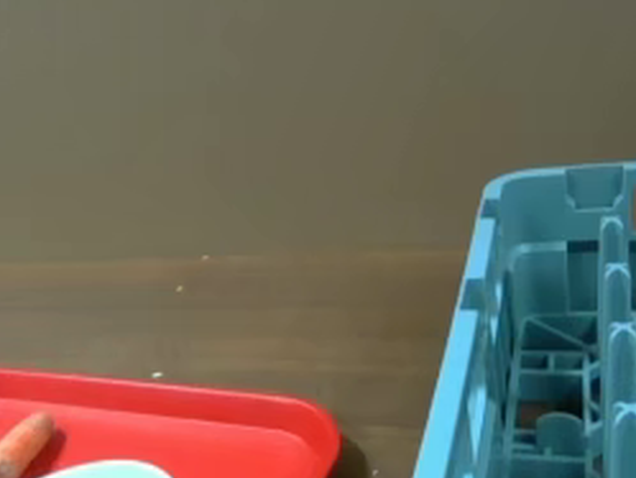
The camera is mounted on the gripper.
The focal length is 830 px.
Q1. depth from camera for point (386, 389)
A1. 46.8 centimeters

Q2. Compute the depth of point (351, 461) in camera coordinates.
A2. 41.2 centimeters

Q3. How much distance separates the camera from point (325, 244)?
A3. 66.6 centimeters

